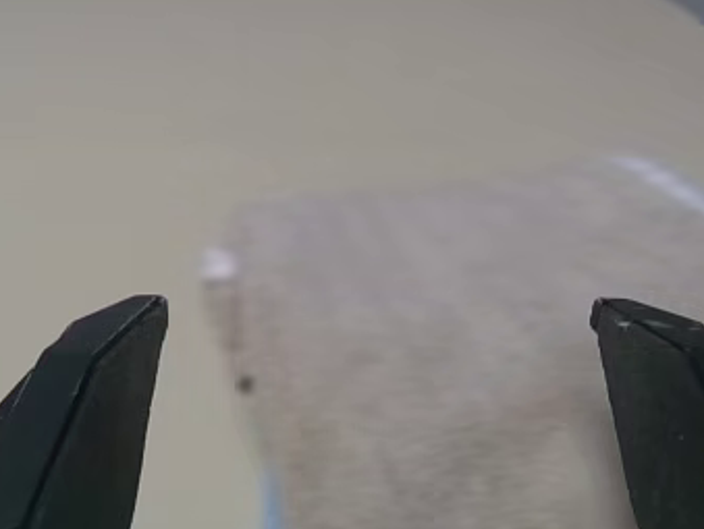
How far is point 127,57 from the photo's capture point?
59.7 cm

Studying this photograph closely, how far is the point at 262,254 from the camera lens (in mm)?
359

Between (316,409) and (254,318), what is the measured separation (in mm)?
57

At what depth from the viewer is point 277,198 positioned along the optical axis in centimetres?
40.8

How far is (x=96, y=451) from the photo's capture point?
9.2 cm

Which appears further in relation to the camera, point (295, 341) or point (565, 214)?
point (565, 214)

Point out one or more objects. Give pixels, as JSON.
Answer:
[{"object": "folded beige towel", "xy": [428, 320]}]

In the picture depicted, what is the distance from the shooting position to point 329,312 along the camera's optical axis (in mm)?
325

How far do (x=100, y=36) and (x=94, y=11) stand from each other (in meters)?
0.074

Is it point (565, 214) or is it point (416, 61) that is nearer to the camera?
point (565, 214)

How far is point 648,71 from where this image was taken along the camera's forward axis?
0.623 m

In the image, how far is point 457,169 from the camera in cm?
45.0

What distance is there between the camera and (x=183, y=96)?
0.531 meters

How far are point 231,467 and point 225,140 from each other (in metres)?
0.262

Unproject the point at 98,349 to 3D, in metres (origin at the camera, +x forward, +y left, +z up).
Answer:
(0.095, 0.030, -0.010)

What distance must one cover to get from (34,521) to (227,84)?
0.505 metres

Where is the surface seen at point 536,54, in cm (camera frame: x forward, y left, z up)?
(64.2, -14.1, 16.1)

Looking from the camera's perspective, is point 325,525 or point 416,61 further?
point 416,61
